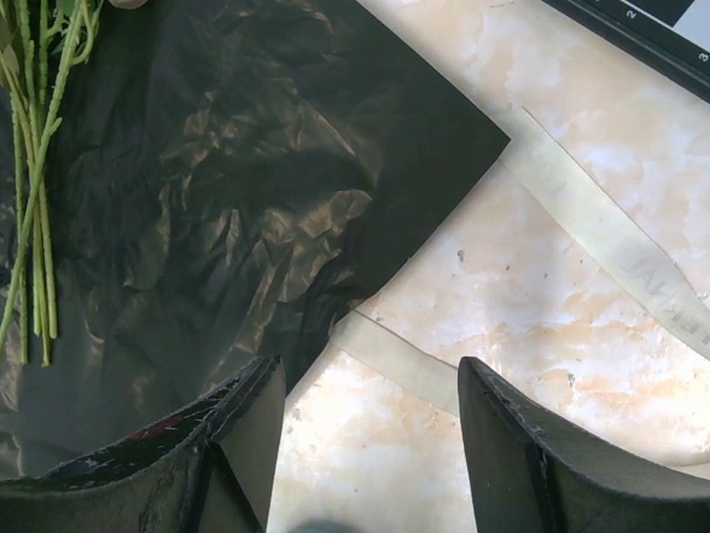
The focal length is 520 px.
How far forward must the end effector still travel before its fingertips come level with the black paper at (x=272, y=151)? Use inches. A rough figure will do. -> About 8in.
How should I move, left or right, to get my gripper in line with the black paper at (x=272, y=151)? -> Confirmed: left.
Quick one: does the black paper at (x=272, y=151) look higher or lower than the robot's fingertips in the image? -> The black paper at (x=272, y=151) is higher in the image.
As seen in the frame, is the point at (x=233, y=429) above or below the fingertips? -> In the frame, the point at (x=233, y=429) is below the fingertips.
